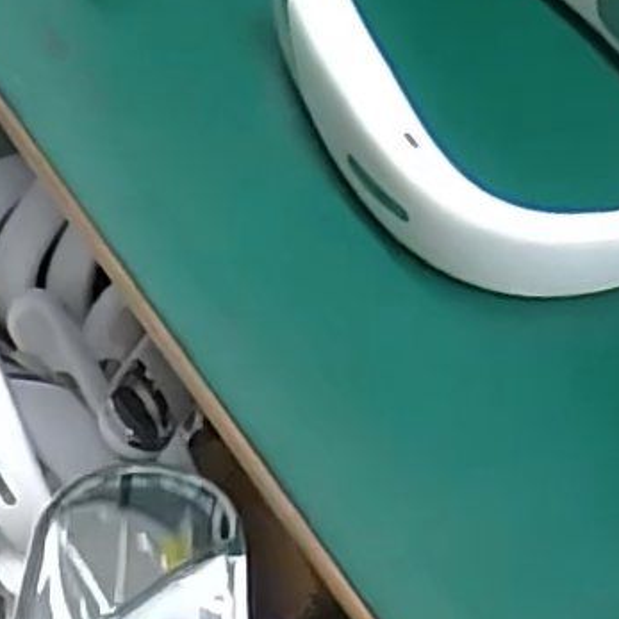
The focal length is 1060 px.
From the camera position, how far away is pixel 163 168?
0.51m

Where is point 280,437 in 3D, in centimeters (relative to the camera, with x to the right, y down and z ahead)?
(-1.1, 5.0, 40.8)

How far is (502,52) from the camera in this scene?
572 mm

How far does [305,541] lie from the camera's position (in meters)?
0.39

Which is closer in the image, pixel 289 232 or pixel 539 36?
pixel 289 232

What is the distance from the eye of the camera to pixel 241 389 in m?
0.42

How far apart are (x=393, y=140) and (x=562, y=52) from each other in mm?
156

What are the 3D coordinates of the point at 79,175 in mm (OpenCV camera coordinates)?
(-105, -60, 495)

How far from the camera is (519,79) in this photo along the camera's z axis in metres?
0.57

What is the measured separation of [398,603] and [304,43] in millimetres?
246

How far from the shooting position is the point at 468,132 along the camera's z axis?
1.923ft

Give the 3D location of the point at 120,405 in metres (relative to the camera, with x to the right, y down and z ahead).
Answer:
(-0.125, 0.064, 0.701)

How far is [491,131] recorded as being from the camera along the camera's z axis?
579 mm

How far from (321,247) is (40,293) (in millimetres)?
434

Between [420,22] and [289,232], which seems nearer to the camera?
[289,232]

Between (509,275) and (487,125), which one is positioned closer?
(509,275)

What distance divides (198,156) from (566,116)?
0.19 metres

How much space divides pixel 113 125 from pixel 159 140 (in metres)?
0.02

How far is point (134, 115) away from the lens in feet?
1.72

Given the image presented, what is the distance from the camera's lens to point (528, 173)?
56.6cm

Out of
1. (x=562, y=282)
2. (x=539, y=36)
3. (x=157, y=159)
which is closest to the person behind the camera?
(x=562, y=282)

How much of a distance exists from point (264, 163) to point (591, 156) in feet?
0.54

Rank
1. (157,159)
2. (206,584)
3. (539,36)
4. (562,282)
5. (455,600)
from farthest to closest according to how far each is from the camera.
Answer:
1. (539,36)
2. (157,159)
3. (562,282)
4. (455,600)
5. (206,584)
